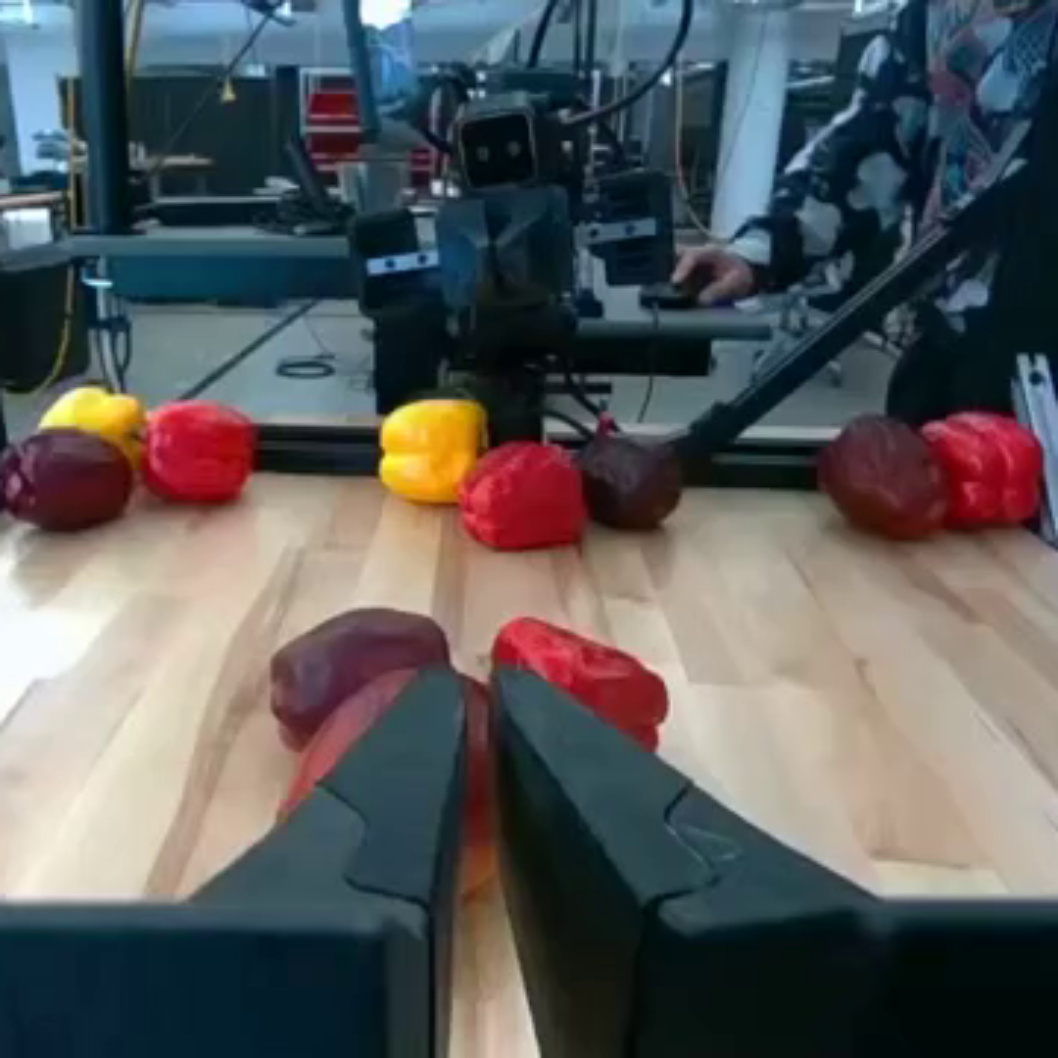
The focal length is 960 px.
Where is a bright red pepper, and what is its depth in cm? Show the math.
Pixel: (985, 451)
Endpoints: (974, 413), (1005, 523)
Apparent size = sqrt((1005 - 974)^2 + (523 - 413)^2) = 114 px
Actual size ≈ 7.9 cm
Distance from the camera = focal length * actual size / apparent size = 960 * 7.9 / 114 = 66.5 cm
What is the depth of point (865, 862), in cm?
34.7
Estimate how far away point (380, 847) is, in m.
0.07
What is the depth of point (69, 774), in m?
0.40
